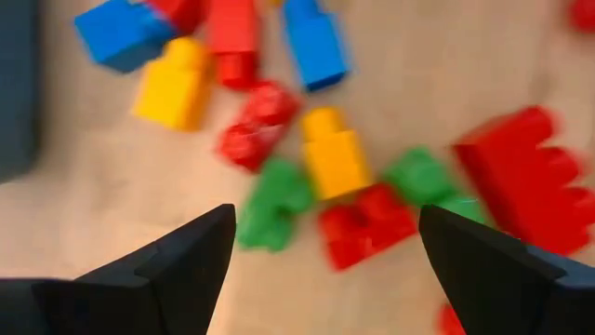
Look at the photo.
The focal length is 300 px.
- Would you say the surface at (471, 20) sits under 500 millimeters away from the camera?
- yes
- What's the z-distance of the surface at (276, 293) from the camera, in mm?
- ~230 millimeters
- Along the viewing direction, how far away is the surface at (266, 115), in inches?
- ~7.2 inches
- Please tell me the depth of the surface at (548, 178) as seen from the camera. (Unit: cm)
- ~18.7 centimeters
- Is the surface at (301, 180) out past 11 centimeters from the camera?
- yes
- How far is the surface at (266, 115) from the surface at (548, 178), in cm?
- ~18.1 centimeters
